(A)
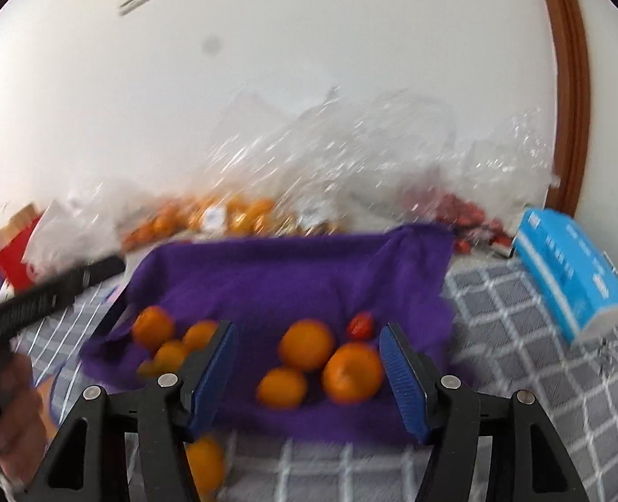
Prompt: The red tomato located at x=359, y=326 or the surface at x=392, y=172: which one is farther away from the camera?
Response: surface at x=392, y=172

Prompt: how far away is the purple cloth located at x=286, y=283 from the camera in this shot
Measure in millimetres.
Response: 302

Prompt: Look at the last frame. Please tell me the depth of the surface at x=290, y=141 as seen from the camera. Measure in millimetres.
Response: 386

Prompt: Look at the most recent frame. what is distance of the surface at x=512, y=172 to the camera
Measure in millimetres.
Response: 314

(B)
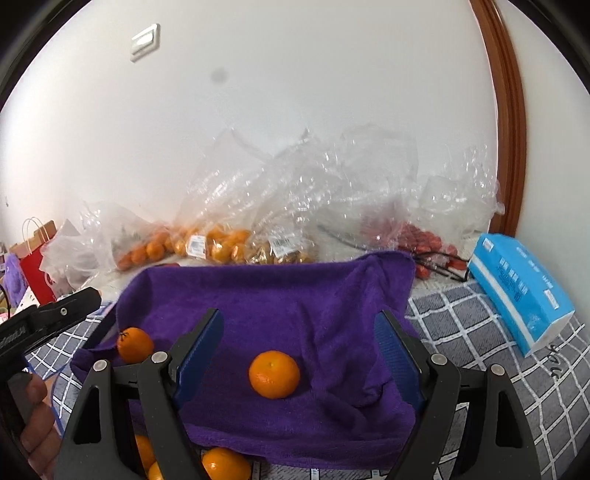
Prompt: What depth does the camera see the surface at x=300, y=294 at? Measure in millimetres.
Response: 267

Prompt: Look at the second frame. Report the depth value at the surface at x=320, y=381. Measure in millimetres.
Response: 165

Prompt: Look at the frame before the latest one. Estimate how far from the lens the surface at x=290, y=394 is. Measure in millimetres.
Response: 168

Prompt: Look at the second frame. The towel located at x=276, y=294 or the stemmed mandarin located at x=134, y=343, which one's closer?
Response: stemmed mandarin

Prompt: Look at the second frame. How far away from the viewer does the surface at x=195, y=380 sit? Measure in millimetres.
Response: 68

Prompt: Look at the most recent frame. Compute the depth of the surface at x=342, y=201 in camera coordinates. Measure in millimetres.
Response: 275

